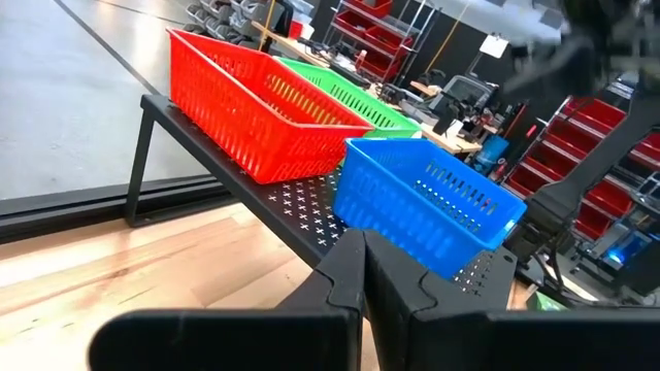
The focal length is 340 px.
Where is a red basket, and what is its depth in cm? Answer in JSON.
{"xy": [243, 97], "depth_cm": 21.8}
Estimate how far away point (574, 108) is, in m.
3.426
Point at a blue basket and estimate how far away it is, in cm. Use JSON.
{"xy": [414, 195], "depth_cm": 19.6}
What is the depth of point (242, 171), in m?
0.242
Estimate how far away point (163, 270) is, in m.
0.308
